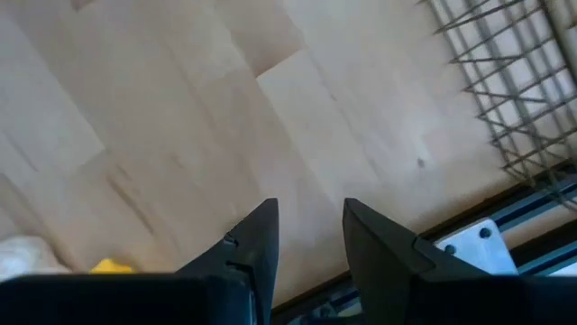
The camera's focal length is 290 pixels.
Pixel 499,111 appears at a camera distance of 23 centimetres.
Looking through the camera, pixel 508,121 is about 23 centimetres away.
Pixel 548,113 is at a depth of 23 centimetres.
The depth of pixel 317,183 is 25 centimetres.
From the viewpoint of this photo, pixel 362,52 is 23 centimetres away.
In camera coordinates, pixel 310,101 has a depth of 24 centimetres.
